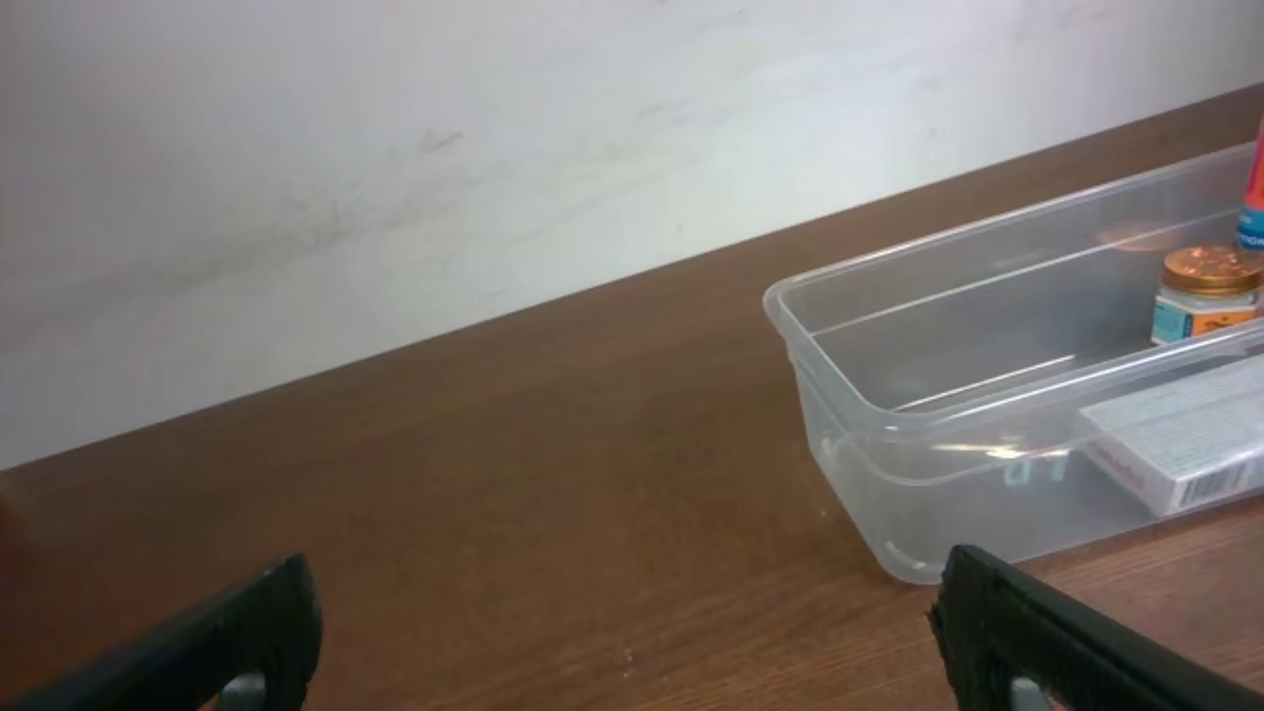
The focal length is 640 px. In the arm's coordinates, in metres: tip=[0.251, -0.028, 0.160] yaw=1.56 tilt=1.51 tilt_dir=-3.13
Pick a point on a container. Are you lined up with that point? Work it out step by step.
Container: pixel (962, 334)
Going straight down, the gripper lands: below the picture
Offset right in the picture ~ 0.153 m
Offset up in the picture ~ 0.243 m
Picture right, in the arm's axes = (cos(yaw), sin(yaw)) = (cos(1.56), sin(1.56)) = (0.011, 1.000)
Picture up, in the arm's axes = (-sin(yaw), cos(yaw)) = (-1.000, 0.011)
Move = offset right * picture right + offset up * picture up = 0.153 * (0.011, 1.000) + 0.243 * (-1.000, 0.011) = (-0.241, 0.156) m
New position = tip + move = (0.251, -0.028) + (-0.241, 0.156) = (0.010, 0.128) m
Distance to move = sqrt((-0.241)**2 + 0.156**2) = 0.287 m
Lined up (within 0.02 m)? 0.287 >= 0.02, so no
